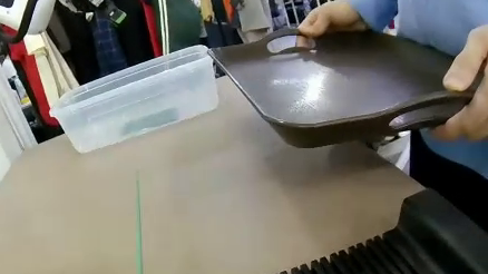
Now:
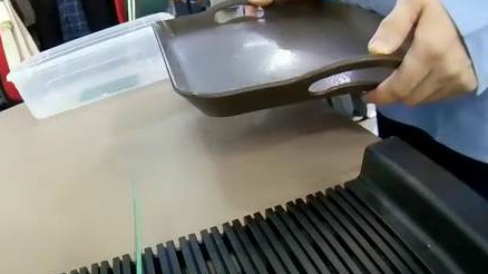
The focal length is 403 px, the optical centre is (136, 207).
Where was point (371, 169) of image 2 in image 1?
[408, 221]
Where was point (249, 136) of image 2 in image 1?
[290, 179]
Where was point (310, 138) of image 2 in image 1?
[349, 182]
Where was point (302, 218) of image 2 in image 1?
[345, 271]
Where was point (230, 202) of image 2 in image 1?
[275, 252]
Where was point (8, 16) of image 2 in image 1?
[43, 43]
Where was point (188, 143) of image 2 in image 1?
[233, 185]
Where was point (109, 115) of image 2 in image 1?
[152, 152]
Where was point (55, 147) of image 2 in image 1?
[100, 185]
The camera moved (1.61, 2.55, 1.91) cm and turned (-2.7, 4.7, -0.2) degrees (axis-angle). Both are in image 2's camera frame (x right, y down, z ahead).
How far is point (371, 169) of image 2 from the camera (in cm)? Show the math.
Match in image 1: (408, 221)
Lens distortion: too large to triangulate
Depth ≈ 24.7 cm
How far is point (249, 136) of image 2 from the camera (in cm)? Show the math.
Match in image 1: (290, 179)
Lens distortion: too large to triangulate
Depth ≈ 41.9 cm
